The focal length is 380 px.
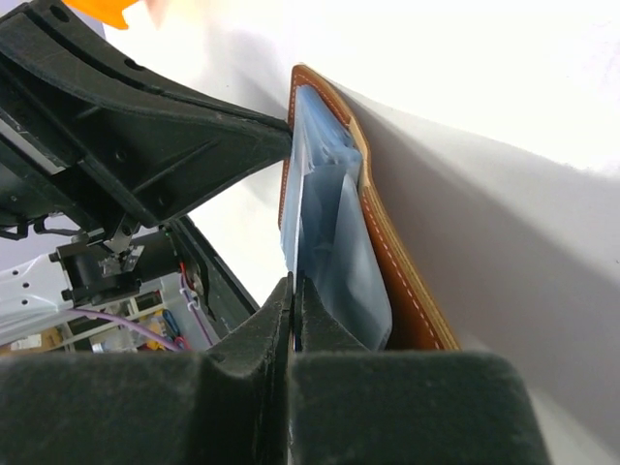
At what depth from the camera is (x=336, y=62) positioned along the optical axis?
156 mm

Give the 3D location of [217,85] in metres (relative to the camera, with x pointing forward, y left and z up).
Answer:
(0.267, 0.067, 0.105)

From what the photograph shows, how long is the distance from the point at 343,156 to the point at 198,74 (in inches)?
8.47

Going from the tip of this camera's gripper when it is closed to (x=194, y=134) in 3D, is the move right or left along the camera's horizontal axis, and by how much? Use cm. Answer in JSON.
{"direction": "left", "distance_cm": 4.9}

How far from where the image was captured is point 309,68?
0.17 meters

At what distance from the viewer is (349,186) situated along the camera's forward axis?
0.13m

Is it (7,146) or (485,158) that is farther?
(7,146)

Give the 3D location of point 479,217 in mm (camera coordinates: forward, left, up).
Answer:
(122, -54, 5)

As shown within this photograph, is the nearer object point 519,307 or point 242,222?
point 519,307

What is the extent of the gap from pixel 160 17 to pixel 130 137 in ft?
0.72

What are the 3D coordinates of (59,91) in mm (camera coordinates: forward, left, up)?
(154, 104, 59)

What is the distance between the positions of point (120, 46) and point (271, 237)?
0.42 m

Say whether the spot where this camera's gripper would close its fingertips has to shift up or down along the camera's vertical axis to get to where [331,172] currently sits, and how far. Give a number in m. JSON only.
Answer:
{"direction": "up", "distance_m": 0.041}

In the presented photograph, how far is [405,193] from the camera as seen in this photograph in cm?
14.6

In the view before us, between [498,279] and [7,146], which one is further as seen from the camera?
[7,146]

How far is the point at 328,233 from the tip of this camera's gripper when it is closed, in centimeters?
2.5

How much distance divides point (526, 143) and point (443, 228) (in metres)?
0.04

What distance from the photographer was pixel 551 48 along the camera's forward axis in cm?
9.1

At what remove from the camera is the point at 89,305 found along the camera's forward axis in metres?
0.47

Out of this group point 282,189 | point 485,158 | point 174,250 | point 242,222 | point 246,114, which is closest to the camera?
point 485,158

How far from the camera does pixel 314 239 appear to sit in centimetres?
14.0

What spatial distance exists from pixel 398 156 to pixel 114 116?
0.12 meters

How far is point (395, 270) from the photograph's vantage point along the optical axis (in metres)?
0.11

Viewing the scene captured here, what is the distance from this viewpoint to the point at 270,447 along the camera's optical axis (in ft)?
0.22

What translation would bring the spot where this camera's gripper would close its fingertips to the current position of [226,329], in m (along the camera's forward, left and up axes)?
(0.309, 0.098, -0.095)

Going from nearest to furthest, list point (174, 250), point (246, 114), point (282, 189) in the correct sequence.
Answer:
point (246, 114) < point (282, 189) < point (174, 250)
